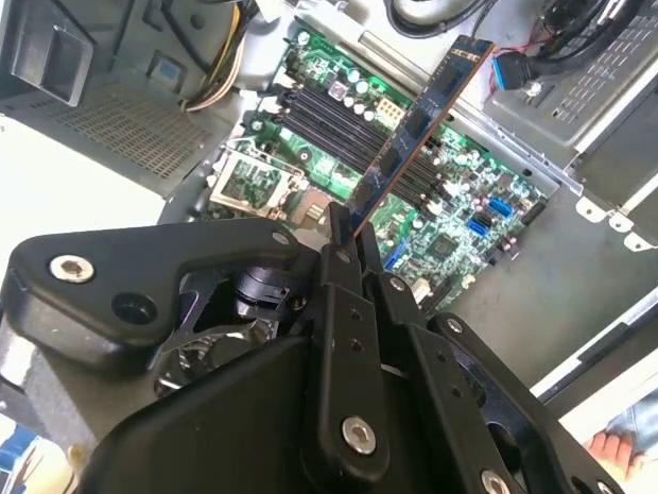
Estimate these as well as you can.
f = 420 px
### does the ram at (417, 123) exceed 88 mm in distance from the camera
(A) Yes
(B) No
A

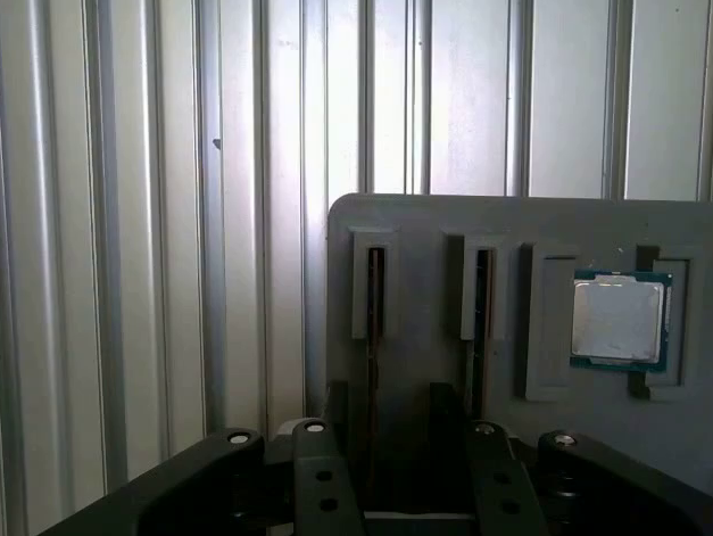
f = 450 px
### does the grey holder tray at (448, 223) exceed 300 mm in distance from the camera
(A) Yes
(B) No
B

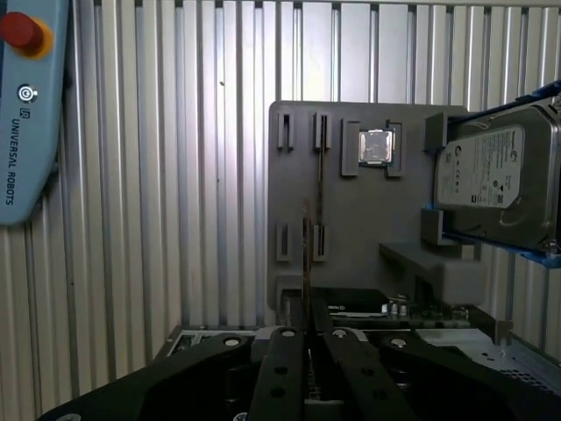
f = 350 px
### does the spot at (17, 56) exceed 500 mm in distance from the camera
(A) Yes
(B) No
B

